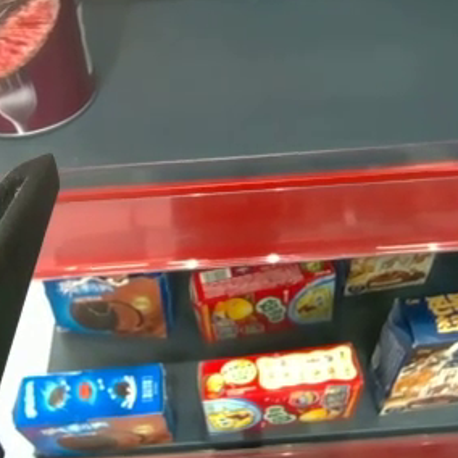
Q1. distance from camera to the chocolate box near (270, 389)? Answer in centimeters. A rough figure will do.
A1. Depth: 48 centimeters.

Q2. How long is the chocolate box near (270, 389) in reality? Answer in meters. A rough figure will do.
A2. I make the chocolate box near (270, 389) about 0.15 meters.

